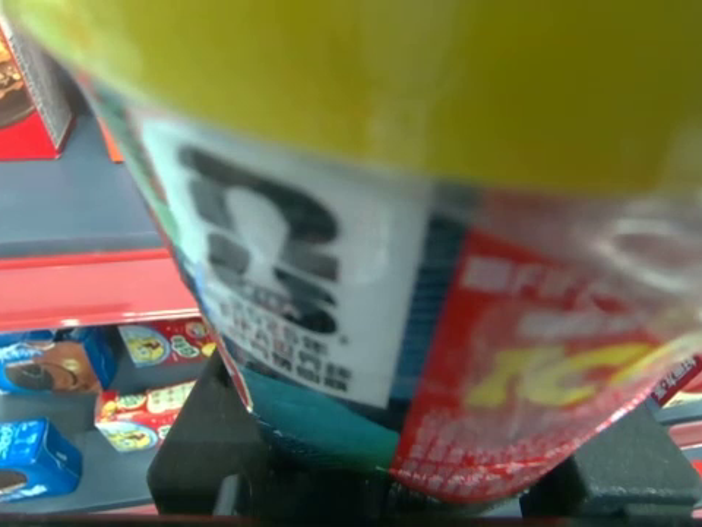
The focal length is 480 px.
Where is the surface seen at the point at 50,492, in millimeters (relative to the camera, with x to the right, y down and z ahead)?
(-332, 254, 528)

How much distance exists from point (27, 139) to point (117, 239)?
9.5 cm

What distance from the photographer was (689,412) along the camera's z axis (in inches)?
26.42

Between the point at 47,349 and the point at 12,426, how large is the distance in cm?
8.7

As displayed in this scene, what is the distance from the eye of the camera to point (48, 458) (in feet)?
1.628

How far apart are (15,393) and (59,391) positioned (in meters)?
0.052

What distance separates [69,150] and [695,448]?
0.826 metres

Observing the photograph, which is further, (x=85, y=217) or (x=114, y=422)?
(x=114, y=422)

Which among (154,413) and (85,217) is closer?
(85,217)

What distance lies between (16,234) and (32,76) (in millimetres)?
89

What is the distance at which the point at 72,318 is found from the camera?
25.1 cm

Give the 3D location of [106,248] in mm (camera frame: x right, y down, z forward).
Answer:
(-130, -8, 257)

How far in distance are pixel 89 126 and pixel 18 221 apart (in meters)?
0.092

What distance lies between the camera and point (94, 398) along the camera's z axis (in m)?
0.593

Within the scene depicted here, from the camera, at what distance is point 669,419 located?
2.149ft

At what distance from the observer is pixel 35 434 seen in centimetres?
48.9

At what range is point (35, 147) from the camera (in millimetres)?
289

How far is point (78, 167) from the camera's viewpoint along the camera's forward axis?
29.2 cm

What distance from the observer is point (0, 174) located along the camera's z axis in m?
0.284

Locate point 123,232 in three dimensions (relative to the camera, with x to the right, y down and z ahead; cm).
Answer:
(-12.2, -1.7, 26.0)
